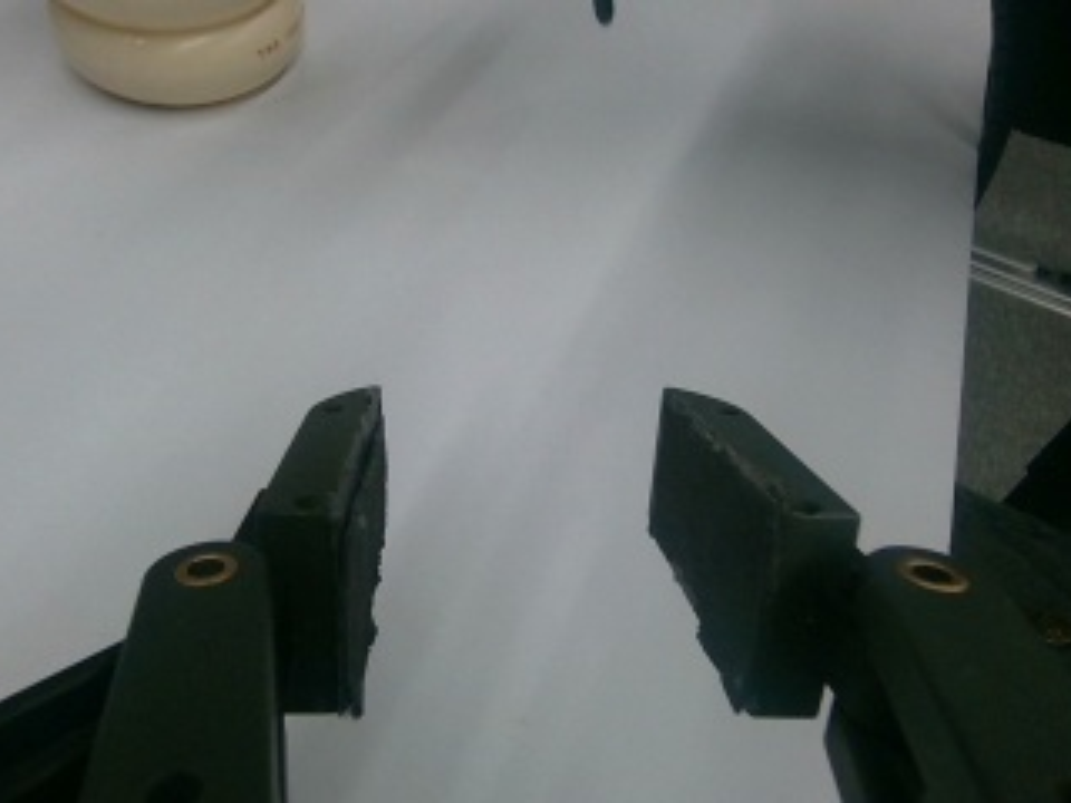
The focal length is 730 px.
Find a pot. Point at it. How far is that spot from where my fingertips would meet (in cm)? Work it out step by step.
Where the fingertips would meet: at (520, 449), depth ≈ 11.4 cm
Pot: at (175, 41), depth ≈ 27.7 cm
Forward = object depth − fingertip depth = 27.7 − 11.4 = 16.3 cm
Right of the fingertips ≈ -11.8 cm
Down from the fingertips ≈ -14.6 cm
Distance = √(forward² + right² + down²) = √(16.3² + (-11.8)² + (-14.6)²) = 24.9 cm
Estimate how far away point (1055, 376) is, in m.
1.08
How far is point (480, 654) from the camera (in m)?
0.19
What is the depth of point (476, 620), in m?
0.20
